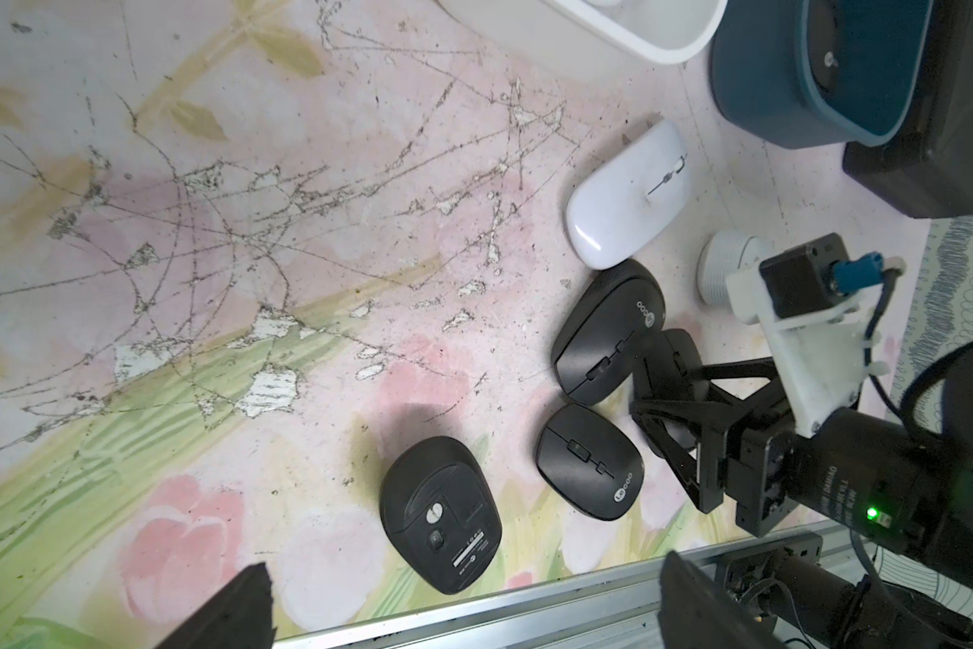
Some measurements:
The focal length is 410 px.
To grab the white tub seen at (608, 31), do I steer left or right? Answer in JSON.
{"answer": "right"}

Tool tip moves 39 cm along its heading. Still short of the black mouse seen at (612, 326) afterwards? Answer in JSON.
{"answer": false}

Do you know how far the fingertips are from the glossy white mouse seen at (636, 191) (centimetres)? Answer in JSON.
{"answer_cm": 23.8}

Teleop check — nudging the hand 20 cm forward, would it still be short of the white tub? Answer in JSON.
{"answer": false}

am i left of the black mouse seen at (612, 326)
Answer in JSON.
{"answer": true}

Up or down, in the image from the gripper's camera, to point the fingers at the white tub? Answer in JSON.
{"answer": "up"}

